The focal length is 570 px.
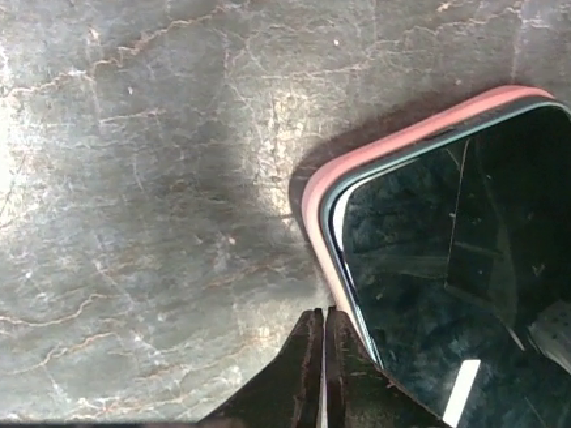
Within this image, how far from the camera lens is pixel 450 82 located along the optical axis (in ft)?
0.49

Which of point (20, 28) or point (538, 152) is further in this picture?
point (538, 152)

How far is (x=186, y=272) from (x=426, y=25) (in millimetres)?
89

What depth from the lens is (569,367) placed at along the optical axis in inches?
6.96

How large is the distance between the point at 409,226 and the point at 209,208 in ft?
0.17

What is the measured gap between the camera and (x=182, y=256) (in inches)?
5.87

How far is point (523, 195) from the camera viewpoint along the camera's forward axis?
0.498ft

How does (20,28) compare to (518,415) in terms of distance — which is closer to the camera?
(20,28)

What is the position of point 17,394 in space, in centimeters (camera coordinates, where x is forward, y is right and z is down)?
(15.1, -7.0, 4.8)

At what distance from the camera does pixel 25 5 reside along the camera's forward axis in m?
0.12

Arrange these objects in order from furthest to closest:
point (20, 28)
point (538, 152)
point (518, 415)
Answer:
point (518, 415) > point (538, 152) > point (20, 28)

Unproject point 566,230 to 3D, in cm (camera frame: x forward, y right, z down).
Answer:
(15.8, 8.2, 0.5)

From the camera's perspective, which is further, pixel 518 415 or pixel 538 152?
pixel 518 415

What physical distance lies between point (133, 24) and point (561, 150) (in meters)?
0.11

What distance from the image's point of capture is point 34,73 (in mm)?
128

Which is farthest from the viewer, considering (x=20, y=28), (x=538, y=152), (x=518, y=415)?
(x=518, y=415)

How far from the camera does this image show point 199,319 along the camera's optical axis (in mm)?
156

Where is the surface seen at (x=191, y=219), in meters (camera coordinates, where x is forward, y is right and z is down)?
(0.146, -0.024, 0.002)

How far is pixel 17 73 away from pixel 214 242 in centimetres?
5.8

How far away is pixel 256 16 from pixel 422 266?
0.08m

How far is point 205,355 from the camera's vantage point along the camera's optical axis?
160 mm

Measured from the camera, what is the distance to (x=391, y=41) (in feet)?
0.47

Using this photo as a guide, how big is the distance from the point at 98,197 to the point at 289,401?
77mm
